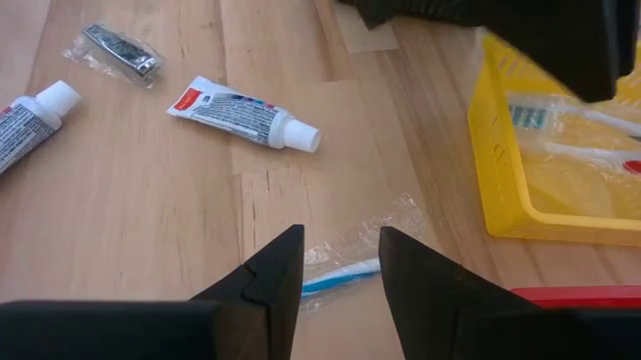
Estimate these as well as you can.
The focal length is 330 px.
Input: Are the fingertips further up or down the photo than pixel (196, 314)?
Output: Up.
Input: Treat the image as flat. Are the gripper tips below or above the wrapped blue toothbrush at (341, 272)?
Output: Above.
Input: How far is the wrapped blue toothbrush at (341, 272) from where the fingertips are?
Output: 6.3 cm.
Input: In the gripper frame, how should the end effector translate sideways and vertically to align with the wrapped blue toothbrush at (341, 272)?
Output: Right: 0.1 cm, down: 4.6 cm.
